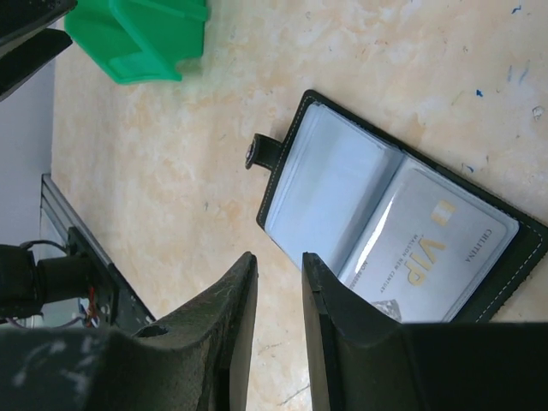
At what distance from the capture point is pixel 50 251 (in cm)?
73.7

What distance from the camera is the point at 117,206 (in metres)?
0.487

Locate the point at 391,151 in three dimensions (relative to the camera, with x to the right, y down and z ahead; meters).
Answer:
(0.060, -0.028, 0.186)

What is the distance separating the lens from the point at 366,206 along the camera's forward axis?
19.9 cm

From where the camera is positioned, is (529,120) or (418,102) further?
(418,102)

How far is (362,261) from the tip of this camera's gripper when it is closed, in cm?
7.4

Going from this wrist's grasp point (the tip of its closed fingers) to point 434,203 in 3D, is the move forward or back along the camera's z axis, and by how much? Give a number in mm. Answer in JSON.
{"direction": "forward", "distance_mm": 25}

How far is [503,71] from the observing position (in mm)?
156

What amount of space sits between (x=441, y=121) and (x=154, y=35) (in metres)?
0.223

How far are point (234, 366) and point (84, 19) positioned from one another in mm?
368

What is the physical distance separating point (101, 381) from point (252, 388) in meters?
0.300

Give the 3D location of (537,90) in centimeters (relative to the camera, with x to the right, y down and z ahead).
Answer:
(10.9, -4.8, 14.7)

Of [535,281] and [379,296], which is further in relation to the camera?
[379,296]

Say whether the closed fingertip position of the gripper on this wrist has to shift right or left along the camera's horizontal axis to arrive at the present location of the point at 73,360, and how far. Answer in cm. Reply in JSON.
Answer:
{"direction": "left", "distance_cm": 2.0}

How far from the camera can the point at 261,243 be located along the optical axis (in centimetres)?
28.2

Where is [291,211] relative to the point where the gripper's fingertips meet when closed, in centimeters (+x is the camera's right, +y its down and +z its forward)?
(0.9, -1.7, 9.2)

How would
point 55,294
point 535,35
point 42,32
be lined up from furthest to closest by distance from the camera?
point 55,294
point 42,32
point 535,35

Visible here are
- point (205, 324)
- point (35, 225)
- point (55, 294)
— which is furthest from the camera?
point (35, 225)

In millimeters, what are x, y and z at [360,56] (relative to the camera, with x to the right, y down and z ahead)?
(49, -85, 208)

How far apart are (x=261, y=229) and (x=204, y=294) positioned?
7.19 inches

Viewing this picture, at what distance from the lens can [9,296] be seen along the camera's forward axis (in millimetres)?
456

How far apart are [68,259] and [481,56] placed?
0.559 m

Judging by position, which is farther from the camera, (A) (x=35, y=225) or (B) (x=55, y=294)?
(A) (x=35, y=225)

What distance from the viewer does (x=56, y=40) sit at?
323 millimetres

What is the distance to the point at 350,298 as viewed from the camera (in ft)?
0.311

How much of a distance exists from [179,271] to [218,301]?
0.979ft

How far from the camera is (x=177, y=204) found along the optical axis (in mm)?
372
